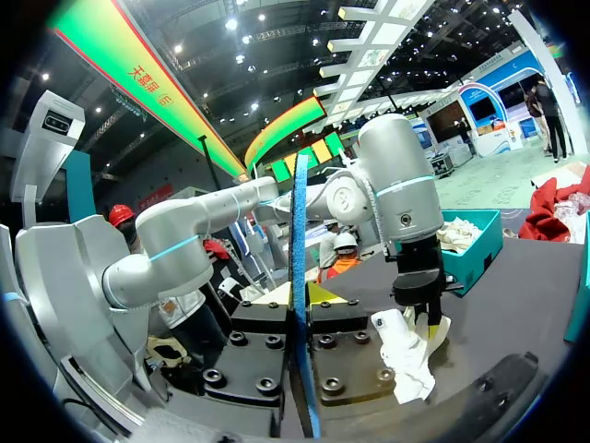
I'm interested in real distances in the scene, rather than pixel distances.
distance between the spot at x=394, y=141 and the spot at x=419, y=86: 10.82 m
the spot at x=460, y=176 depth value: 3.82 m
sensor-to-spot at x=198, y=182 distance: 6.82 m
the spot at x=442, y=102 distance from lens: 4.94 m
the spot at x=419, y=86 z-depth: 6.86 m
the spot at x=385, y=274 depth estimate: 0.75 m
